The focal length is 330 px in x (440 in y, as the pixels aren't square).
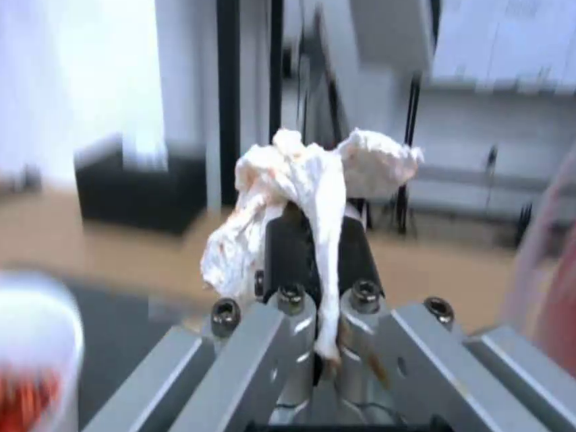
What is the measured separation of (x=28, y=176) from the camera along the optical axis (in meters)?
0.689

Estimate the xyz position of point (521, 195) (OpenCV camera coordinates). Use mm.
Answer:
(1913, -126, 2716)

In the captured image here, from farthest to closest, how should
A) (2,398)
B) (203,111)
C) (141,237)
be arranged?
(203,111)
(141,237)
(2,398)

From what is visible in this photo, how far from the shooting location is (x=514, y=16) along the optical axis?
93.25 inches

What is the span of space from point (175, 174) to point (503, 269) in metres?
0.599

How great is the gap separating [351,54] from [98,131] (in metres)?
2.392

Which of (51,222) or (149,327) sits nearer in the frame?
(149,327)

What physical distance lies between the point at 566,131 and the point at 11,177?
3392 millimetres

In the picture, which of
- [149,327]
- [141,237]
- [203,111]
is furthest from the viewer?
[203,111]

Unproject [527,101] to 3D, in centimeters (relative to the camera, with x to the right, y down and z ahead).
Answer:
(185.7, -66.9, 256.1)

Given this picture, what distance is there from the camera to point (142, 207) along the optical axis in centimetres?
56.0

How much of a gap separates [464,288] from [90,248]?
0.616m

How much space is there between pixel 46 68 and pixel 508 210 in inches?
124.31

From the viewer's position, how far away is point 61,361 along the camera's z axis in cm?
27.5

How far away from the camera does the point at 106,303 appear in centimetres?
44.1

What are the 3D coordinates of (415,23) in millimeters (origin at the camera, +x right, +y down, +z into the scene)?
(540, -614, 1389)

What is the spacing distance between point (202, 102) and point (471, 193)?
104.37 inches

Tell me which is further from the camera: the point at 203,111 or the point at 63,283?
the point at 203,111

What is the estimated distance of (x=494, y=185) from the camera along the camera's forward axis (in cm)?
274.3

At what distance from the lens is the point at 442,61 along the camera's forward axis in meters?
2.516

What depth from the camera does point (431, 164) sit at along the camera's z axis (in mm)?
2851

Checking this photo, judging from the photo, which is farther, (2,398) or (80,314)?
(80,314)

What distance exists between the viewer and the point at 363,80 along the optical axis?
2748 mm
